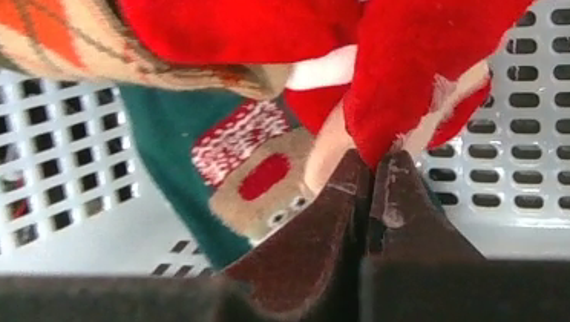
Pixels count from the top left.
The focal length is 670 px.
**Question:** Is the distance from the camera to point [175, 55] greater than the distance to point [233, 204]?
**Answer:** no

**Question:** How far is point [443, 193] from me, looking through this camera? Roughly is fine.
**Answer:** 0.25 m

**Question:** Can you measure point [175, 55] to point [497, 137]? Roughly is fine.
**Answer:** 0.12 m

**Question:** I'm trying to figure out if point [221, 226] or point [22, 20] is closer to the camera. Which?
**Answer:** point [22, 20]

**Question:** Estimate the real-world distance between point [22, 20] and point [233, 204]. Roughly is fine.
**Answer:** 0.10 m

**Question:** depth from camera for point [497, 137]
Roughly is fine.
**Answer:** 0.23 m

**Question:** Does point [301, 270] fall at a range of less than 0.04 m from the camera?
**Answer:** no

